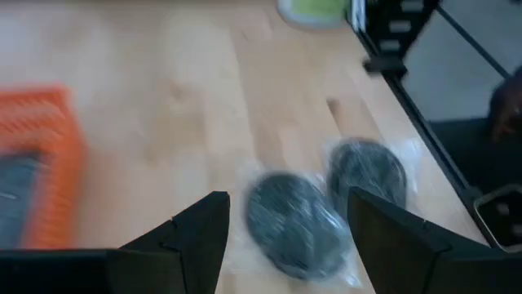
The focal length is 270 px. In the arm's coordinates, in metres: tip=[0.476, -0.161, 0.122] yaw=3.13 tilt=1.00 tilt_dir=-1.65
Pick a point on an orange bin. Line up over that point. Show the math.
Orange bin: at (38, 126)
Where the gripper would land: (262, 268)
Error right in the picture ≈ -0.202 m
Error up in the picture ≈ 0.107 m
Picture right, in the arm's axes = (cos(yaw), sin(yaw)) = (cos(3.13), sin(3.13)) = (-1.000, 0.012)
Picture up, in the arm's axes = (-sin(yaw), cos(yaw)) = (-0.012, -1.000)
Move = error right · picture right + error up · picture up = -0.202 · (-1.000, 0.012) + 0.107 · (-0.012, -1.000) = (0.201, -0.109) m
Goal = tip + move = (0.476, -0.161) + (0.201, -0.109) = (0.677, -0.270) m
Distance to move = √(0.201² + (-0.109)²) = 0.229 m
Lined up to begin with (within 0.02 m)? 0.229 ≥ 0.02, so no
